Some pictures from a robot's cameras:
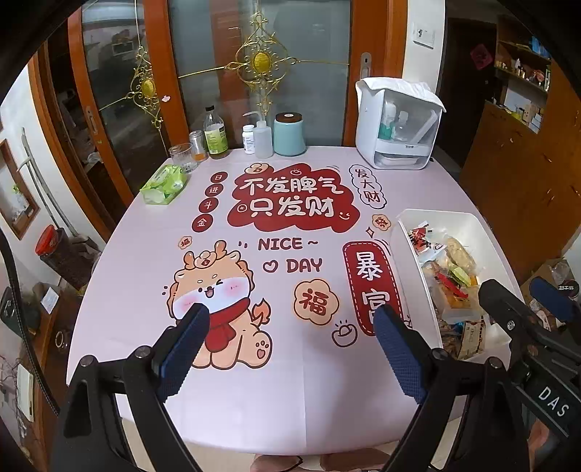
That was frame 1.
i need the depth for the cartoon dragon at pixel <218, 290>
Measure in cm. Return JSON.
{"value_cm": 40.5}
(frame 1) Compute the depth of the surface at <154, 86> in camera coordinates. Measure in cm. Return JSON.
{"value_cm": 54.7}
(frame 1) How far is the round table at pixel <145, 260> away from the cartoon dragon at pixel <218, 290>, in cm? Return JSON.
{"value_cm": 21.6}
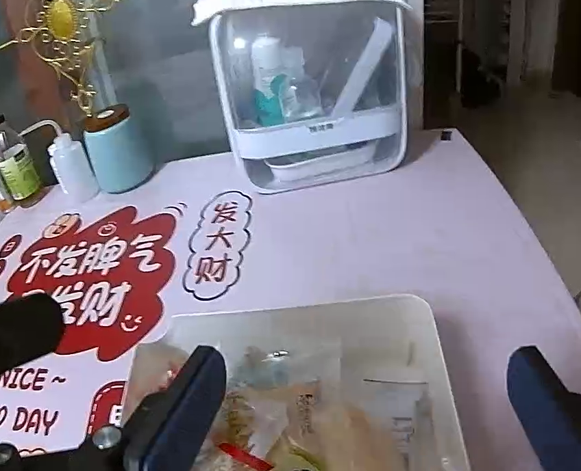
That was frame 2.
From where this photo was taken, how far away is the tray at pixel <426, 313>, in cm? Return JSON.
{"value_cm": 30.6}
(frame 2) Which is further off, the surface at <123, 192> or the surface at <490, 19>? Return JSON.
{"value": "surface at <490, 19>"}
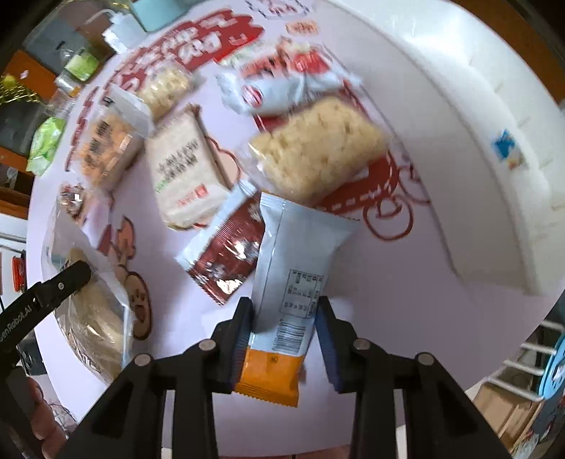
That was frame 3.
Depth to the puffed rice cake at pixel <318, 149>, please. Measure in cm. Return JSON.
{"value_cm": 13.4}
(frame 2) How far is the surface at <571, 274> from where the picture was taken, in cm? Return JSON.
{"value_cm": 127.2}
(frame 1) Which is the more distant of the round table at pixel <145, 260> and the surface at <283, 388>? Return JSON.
{"value": "round table at pixel <145, 260>"}
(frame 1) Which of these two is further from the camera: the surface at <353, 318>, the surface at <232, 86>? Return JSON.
{"value": "surface at <232, 86>"}
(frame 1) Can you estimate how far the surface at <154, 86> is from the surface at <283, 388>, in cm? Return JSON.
{"value_cm": 96.8}
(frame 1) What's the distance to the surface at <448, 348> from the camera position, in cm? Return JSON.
{"value_cm": 28.0}
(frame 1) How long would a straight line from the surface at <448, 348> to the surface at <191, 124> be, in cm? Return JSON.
{"value_cm": 101.3}
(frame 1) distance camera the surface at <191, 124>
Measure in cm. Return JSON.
{"value_cm": 71.4}
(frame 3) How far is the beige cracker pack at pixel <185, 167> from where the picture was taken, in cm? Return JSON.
{"value_cm": 16.8}
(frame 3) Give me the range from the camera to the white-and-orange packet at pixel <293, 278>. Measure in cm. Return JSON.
{"value_cm": 11.0}
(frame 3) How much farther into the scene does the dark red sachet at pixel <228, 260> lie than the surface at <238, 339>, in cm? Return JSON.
{"value_cm": 7.0}
